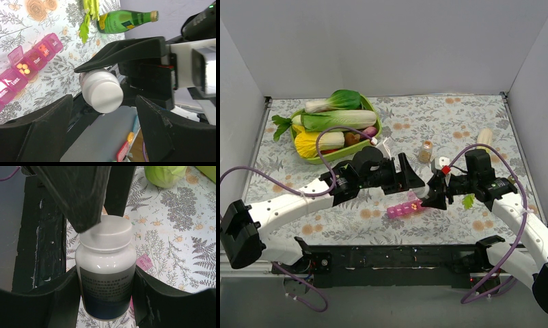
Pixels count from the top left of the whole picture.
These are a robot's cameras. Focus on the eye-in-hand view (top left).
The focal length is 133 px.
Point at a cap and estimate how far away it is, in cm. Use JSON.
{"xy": [102, 95], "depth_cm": 14.7}
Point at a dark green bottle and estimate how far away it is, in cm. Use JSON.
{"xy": [126, 21], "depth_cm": 38.0}
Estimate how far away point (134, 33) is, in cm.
61.5
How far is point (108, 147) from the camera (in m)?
0.598
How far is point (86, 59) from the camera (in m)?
0.415
